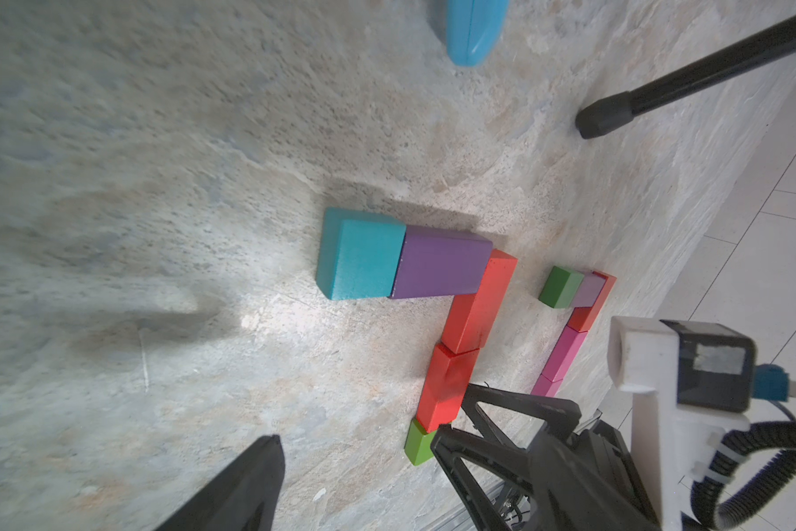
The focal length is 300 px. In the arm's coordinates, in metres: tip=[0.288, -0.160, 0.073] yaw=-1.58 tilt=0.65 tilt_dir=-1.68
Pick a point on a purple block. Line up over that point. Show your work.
Purple block: pixel (444, 257)
Where the gripper would land: (331, 339)
Gap right in the image ≈ 0.053 m
Gap up in the image ≈ 0.029 m
Image right, in the arm's axes = (cos(yaw), sin(yaw)) = (cos(-1.58), sin(-1.58)) = (-0.009, -1.000)
Image up, in the arm's axes = (-sin(yaw), cos(yaw)) = (1.000, -0.009)
Move = gap right * image right + gap up * image up = 0.053 * (-0.009, -1.000) + 0.029 * (1.000, -0.009) = (0.029, -0.053) m
New position = tip + move = (0.288, -0.160) + (0.029, -0.053) = (0.317, -0.213) m
Distance to move = sqrt(0.029^2 + (-0.053)^2) = 0.060 m
Already lined up (within 0.02 m)? 0.060 >= 0.02, so no
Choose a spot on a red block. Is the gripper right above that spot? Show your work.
Red block: pixel (474, 310)
Where the gripper would land: (331, 339)
Gap right in the image ≈ 0.078 m
Gap up in the image ≈ -0.011 m (measured parallel to the ground, though from here the point appears above the landing spot)
Image right, in the arm's axes = (cos(yaw), sin(yaw)) = (cos(-1.58), sin(-1.58)) = (-0.009, -1.000)
Image up, in the arm's axes = (-sin(yaw), cos(yaw)) = (1.000, -0.009)
Move = gap right * image right + gap up * image up = 0.078 * (-0.009, -1.000) + (-0.011) * (1.000, -0.009) = (-0.012, -0.078) m
New position = tip + move = (0.288, -0.160) + (-0.012, -0.078) = (0.276, -0.238) m
Distance to move = sqrt((-0.012)^2 + (-0.078)^2) = 0.079 m
Lined up (within 0.02 m)? 0.079 >= 0.02, so no
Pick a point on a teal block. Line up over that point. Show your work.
Teal block: pixel (362, 236)
Where the gripper would land: (331, 339)
Gap right in the image ≈ 0.012 m
Gap up in the image ≈ 0.049 m
Image right, in the arm's axes = (cos(yaw), sin(yaw)) = (cos(-1.58), sin(-1.58)) = (-0.009, -1.000)
Image up, in the arm's axes = (-sin(yaw), cos(yaw)) = (1.000, -0.009)
Move = gap right * image right + gap up * image up = 0.012 * (-0.009, -1.000) + 0.049 * (1.000, -0.009) = (0.049, -0.012) m
New position = tip + move = (0.288, -0.160) + (0.049, -0.012) = (0.337, -0.172) m
Distance to move = sqrt(0.049^2 + (-0.012)^2) = 0.050 m
Already lined up (within 0.02 m)? 0.050 >= 0.02, so no
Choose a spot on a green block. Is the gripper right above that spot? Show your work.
Green block: pixel (565, 279)
Where the gripper would land: (331, 339)
Gap right in the image ≈ 0.183 m
Gap up in the image ≈ -0.028 m (measured parallel to the ground, though from here the point appears above the landing spot)
Image right, in the arm's axes = (cos(yaw), sin(yaw)) = (cos(-1.58), sin(-1.58)) = (-0.009, -1.000)
Image up, in the arm's axes = (-sin(yaw), cos(yaw)) = (1.000, -0.009)
Move = gap right * image right + gap up * image up = 0.183 * (-0.009, -1.000) + (-0.028) * (1.000, -0.009) = (-0.030, -0.183) m
New position = tip + move = (0.288, -0.160) + (-0.030, -0.183) = (0.258, -0.343) m
Distance to move = sqrt((-0.030)^2 + (-0.183)^2) = 0.185 m
Lined up (within 0.02 m)? 0.185 >= 0.02, so no
